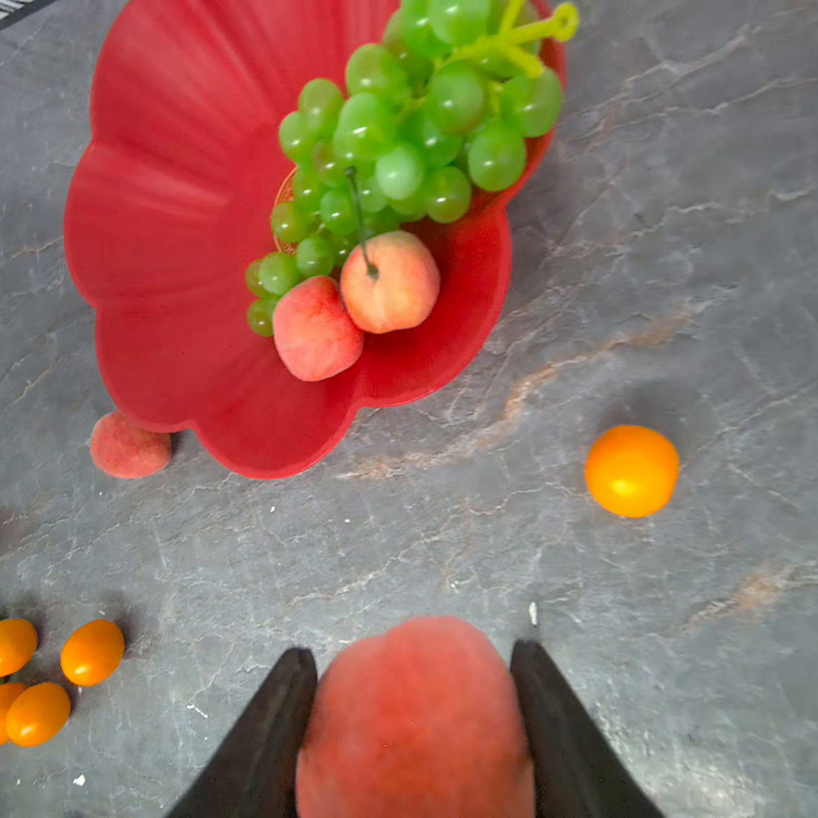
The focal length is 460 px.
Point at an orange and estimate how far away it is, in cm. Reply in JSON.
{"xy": [631, 470], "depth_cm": 16.5}
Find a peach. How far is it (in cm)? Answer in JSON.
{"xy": [390, 294], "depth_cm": 18.5}
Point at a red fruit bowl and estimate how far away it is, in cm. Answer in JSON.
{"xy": [204, 66], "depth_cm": 25.3}
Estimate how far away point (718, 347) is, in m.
0.182
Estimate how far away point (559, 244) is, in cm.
20.5
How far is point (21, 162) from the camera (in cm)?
35.0
